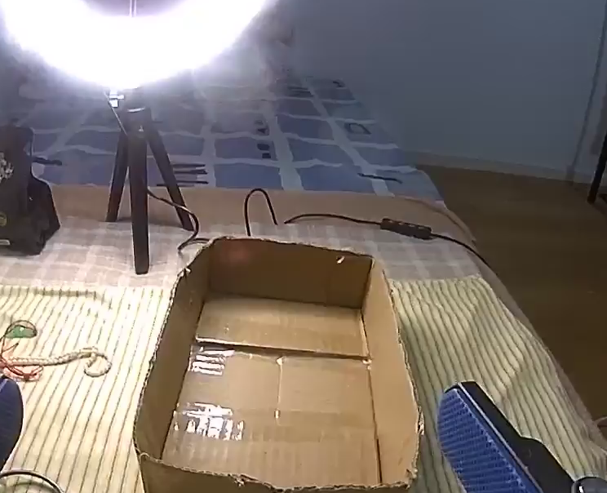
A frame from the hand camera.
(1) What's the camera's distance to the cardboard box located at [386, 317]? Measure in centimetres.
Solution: approx. 41.3 cm
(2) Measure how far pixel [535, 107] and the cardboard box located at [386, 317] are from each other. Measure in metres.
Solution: approx. 1.840 m
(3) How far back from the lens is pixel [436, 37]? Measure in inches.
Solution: approx. 67.5 in
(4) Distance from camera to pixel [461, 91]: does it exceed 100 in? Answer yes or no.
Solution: no
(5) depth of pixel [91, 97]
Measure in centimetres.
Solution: approx. 117.4 cm
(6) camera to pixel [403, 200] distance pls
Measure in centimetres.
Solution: approx. 77.7 cm
